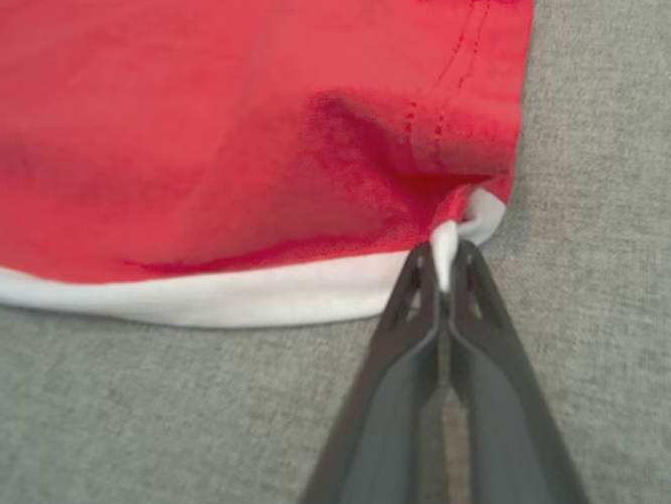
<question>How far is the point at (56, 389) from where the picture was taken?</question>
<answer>The estimated depth of the point at (56, 389) from the camera is 11.1 cm.</answer>
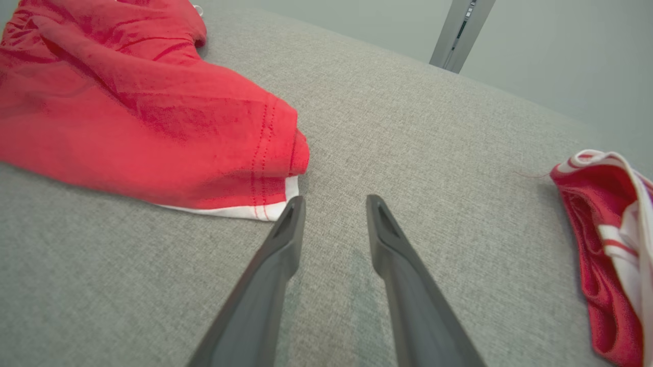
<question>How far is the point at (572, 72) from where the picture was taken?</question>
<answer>The estimated depth of the point at (572, 72) from the camera is 44.2 cm.</answer>
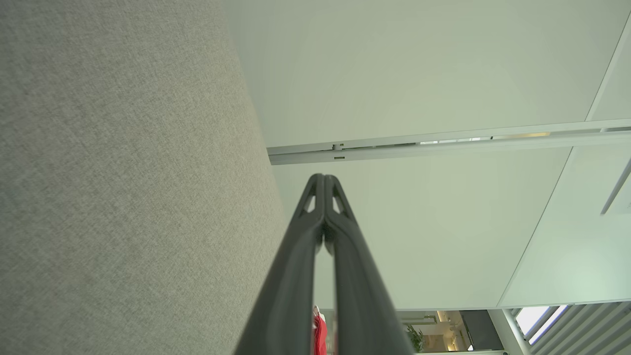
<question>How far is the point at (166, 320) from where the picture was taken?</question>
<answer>The estimated depth of the point at (166, 320) from the camera is 16.4 cm.</answer>
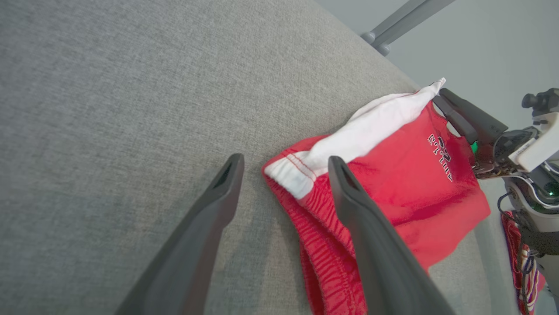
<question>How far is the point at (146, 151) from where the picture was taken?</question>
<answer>The estimated depth of the point at (146, 151) from the camera is 10.0 cm.</answer>
